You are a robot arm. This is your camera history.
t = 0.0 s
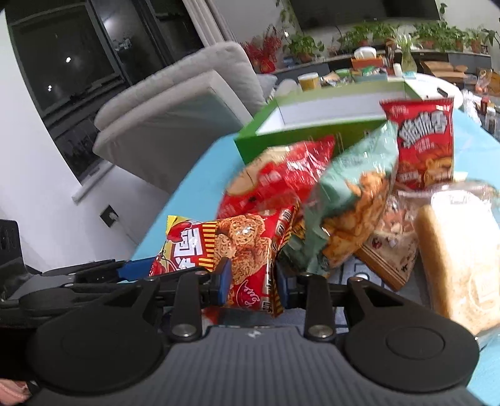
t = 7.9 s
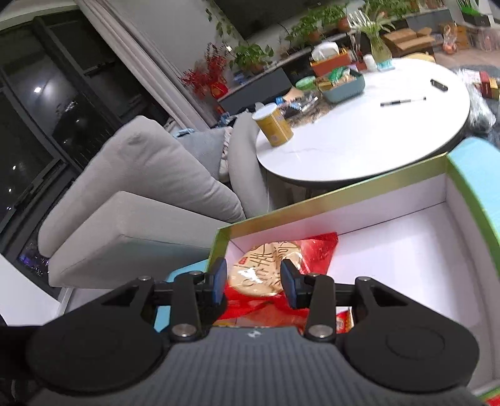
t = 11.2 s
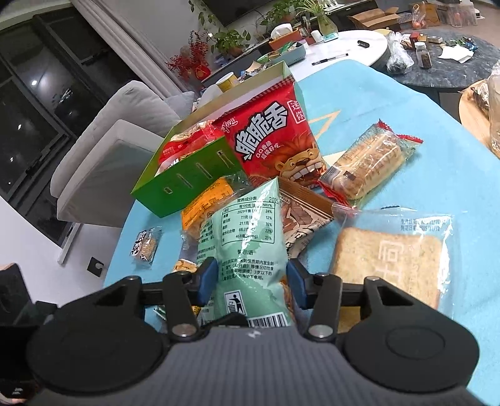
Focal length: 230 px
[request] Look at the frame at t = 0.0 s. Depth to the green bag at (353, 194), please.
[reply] 127 mm.
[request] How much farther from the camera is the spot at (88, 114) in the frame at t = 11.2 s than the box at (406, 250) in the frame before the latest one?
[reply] 1182 mm.
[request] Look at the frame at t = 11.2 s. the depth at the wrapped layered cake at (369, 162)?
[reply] 169 mm.
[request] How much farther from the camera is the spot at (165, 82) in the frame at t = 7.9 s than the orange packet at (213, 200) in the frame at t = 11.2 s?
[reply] 1529 mm.
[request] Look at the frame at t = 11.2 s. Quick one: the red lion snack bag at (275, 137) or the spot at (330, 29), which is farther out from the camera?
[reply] The spot at (330, 29).
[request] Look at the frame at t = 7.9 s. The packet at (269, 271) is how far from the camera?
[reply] 217 mm.
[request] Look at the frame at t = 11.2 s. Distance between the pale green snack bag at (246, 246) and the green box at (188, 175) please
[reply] 187 mm.
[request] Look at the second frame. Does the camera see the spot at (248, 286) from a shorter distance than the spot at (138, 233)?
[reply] Yes.
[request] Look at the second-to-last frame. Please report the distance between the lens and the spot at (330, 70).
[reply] 786 mm.
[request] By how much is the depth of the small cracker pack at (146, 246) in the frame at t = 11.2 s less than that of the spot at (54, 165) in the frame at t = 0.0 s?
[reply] 426 mm.
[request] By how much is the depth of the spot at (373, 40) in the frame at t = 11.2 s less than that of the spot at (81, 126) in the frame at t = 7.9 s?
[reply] 602 mm.
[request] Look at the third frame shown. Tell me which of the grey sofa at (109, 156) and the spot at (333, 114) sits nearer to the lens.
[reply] The spot at (333, 114).
